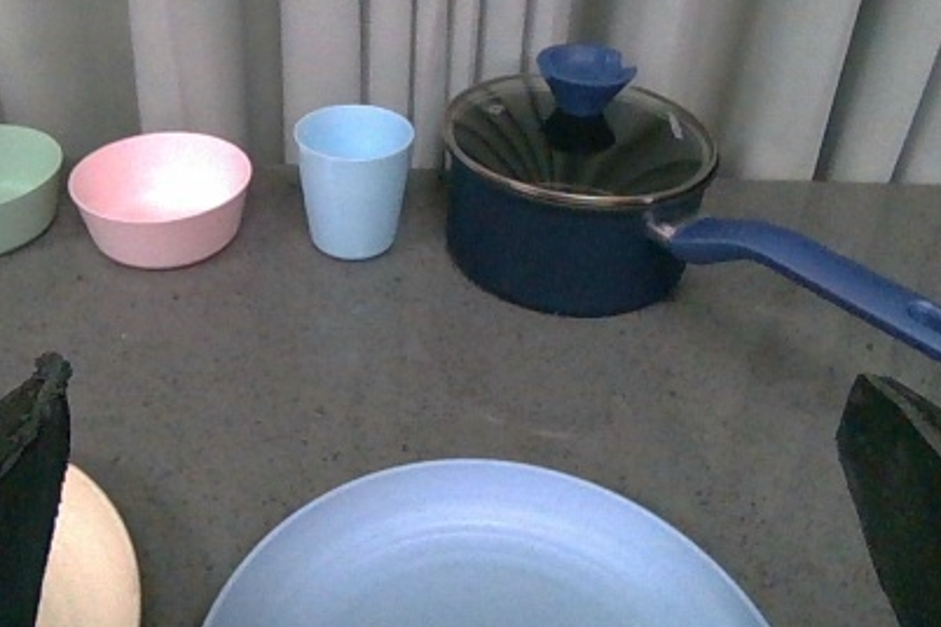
> To line the hand up with the blue plate @ (502, 614), how far left or right, and how far up or down?
4.6 centimeters to the right, 27.2 centimeters down
> To line the hand up with the cream plate @ (90, 600), how far left or right, and how far up or down?
11.8 centimeters to the left, 25.0 centimeters down
> Estimate the distance between the fingertips and the long handle @ (839, 284).
40.6 centimeters
> What distance separates the blue plate @ (502, 614) from the camera?
38.1 centimeters
